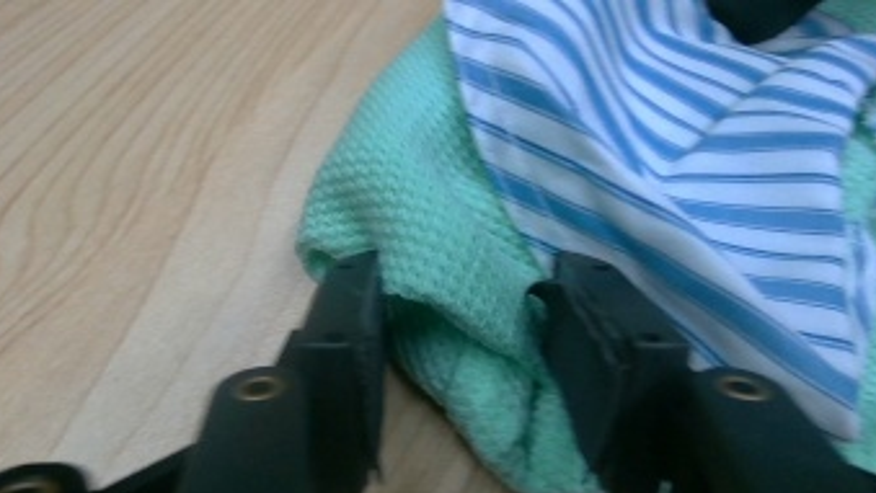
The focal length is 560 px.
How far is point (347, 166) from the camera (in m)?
0.099
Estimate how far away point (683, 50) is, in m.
0.138
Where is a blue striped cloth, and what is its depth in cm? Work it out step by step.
Position in the image: (662, 135)
Opposite edges: (466, 107), (864, 228)
Span in pixels = √((864 − 466)² + (228 − 107)²) = 416 px
Physical span ≈ 8.4 cm
Depth = focal length × physical span ÷ span in pixels = 560 × 8.4 ÷ 416 = 11.3 cm
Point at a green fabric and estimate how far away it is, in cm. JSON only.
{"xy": [404, 200], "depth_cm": 9.6}
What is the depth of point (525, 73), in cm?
10.4
